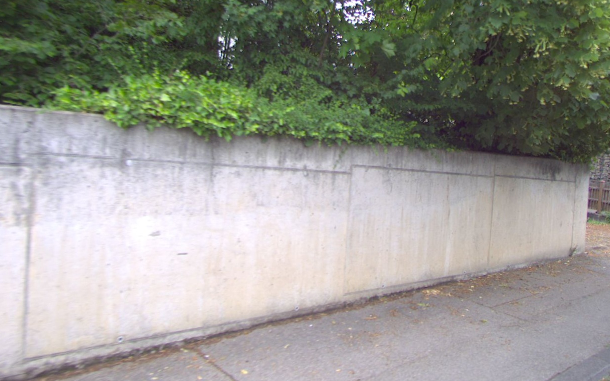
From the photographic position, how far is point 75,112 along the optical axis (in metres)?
3.07

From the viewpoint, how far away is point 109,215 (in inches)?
129

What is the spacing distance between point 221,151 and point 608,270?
250 inches

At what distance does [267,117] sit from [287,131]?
240 mm

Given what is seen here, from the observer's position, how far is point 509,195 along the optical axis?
6.70m

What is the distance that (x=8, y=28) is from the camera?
14.3 ft

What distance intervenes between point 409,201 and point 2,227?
12.4ft

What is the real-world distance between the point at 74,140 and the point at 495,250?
212 inches

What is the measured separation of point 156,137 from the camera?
3.43 meters

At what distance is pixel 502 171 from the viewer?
6534 millimetres

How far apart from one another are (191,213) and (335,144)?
1.54m

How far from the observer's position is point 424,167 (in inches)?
215

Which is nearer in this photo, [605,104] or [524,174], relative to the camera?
[605,104]

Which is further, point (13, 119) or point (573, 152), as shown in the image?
point (573, 152)

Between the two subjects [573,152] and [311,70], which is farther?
[573,152]

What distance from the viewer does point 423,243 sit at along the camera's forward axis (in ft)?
18.0

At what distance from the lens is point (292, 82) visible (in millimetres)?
5017

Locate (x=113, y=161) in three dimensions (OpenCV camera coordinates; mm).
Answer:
(-1266, -185, 3267)

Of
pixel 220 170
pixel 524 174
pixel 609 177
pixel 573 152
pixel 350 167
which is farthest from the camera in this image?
pixel 609 177

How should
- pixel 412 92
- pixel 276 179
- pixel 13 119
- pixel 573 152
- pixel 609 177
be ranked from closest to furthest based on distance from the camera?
pixel 13 119 → pixel 276 179 → pixel 412 92 → pixel 573 152 → pixel 609 177

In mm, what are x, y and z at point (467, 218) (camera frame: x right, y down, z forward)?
(2001, 325, 6057)

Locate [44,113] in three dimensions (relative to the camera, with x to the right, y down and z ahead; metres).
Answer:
(-1.56, -0.45, 2.97)

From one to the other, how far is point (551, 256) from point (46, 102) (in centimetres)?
725
